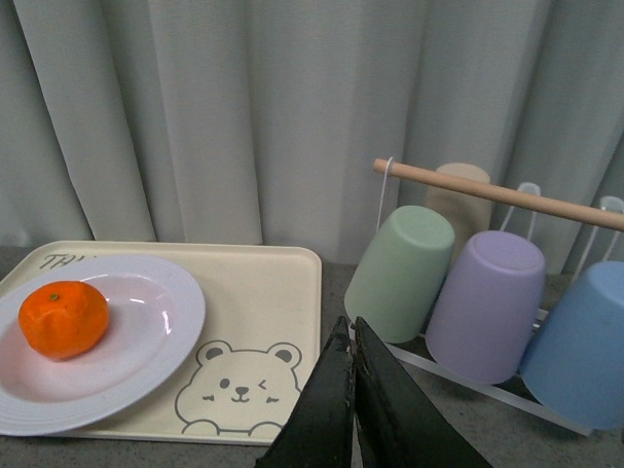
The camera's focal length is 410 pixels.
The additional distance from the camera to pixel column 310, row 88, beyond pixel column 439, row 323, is 100 mm.
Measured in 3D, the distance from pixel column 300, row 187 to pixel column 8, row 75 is 330 mm.
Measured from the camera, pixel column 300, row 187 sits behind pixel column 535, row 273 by 221 mm.
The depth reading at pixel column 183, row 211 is 512 mm.
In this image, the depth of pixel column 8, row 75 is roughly 419 mm.
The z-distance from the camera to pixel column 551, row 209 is 336 mm.
